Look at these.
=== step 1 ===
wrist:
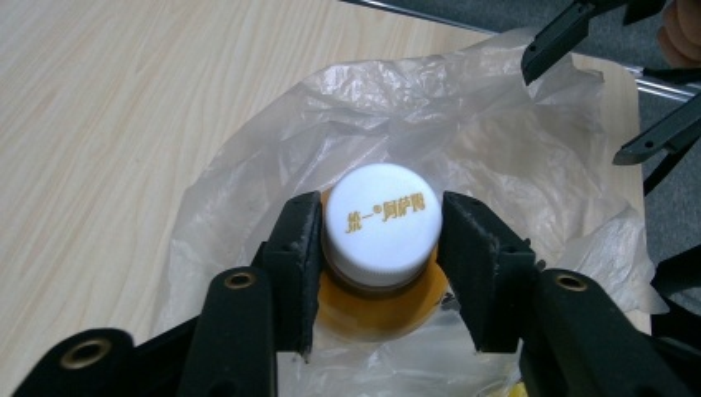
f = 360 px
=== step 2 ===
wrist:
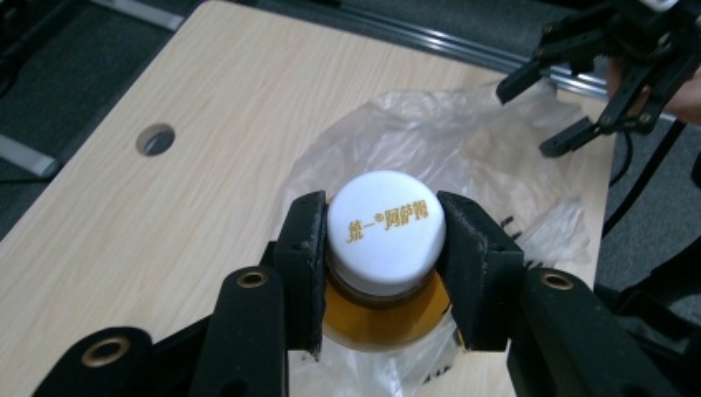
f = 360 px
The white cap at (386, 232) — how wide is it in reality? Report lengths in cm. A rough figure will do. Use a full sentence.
The breadth of the white cap at (386, 232) is about 3 centimetres.
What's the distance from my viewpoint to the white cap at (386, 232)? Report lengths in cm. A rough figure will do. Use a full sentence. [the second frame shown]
The z-distance from the camera to the white cap at (386, 232) is 9 centimetres.
